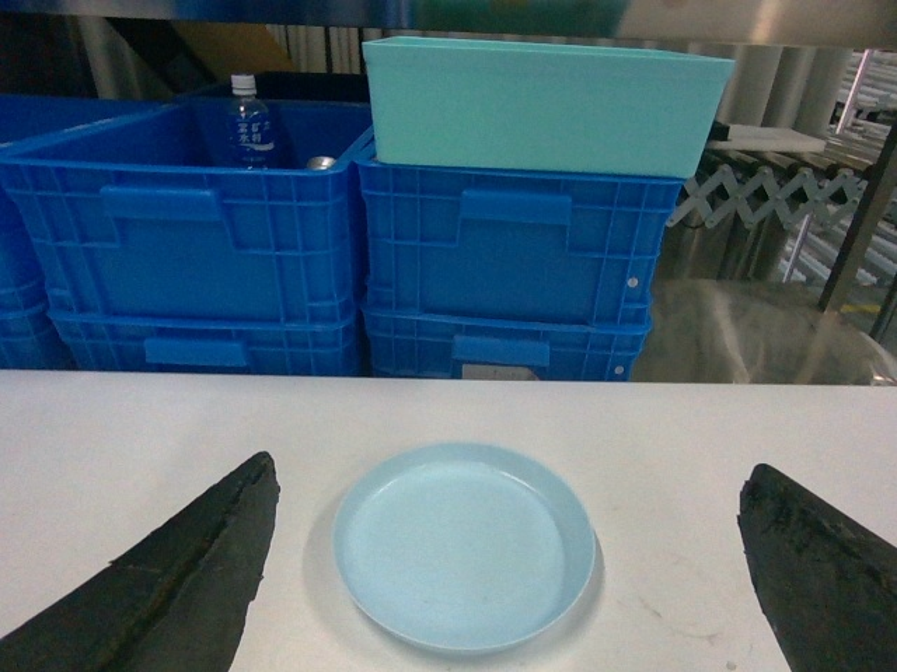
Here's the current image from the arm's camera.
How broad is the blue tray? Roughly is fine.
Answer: 18 centimeters
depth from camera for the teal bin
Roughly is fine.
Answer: 49 centimeters
